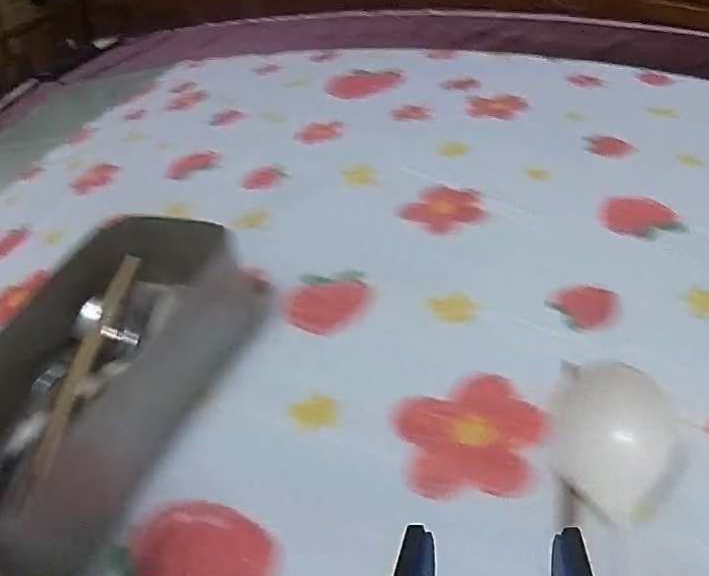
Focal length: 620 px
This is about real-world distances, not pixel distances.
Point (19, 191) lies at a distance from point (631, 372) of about 27 inches.
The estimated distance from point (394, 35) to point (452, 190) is 32 inches.
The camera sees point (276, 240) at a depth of 16 inches.
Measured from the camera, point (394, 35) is 44 inches away.
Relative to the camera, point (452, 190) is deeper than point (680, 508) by 8 inches.
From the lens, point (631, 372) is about 9 inches away.
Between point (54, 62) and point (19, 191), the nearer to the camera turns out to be point (19, 191).
